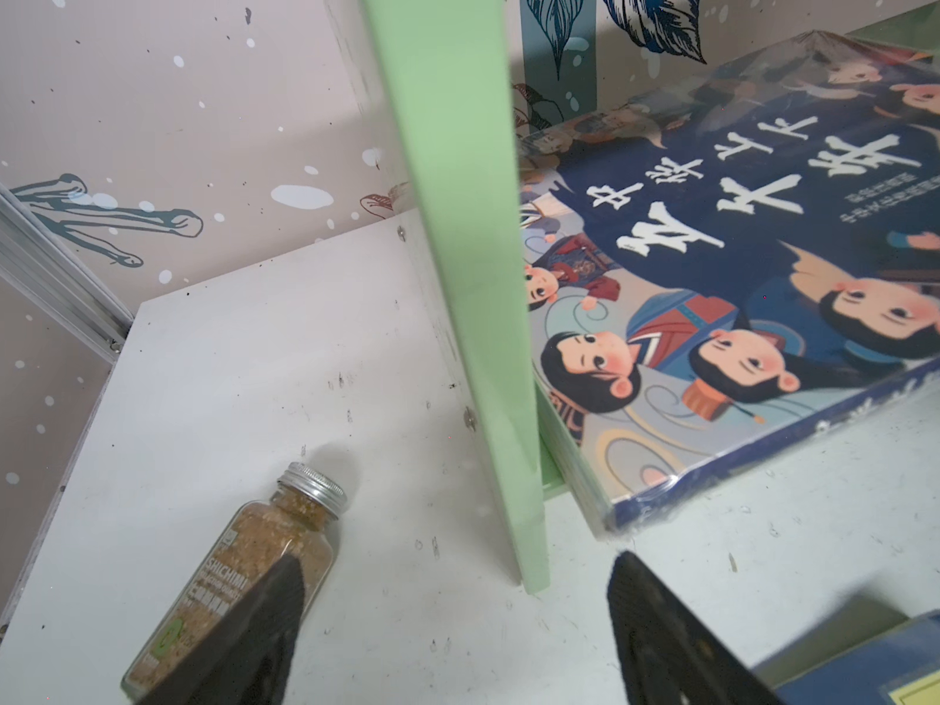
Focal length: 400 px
Would turning the camera right swing it toward or away from the spice jar at (277, 527)?
away from
If the spice jar at (277, 527) swapped spots with whatever lies at the centre of the frame, would the centre item head right or left?
left
If both were identical tools, which would look larger to this wrist camera, the large cartoon book at (771, 224) or the spice jar at (277, 527)?
the large cartoon book
Someone who gets it right says the large cartoon book at (771, 224) is on which side of the gripper in the camera view, right or left?
right
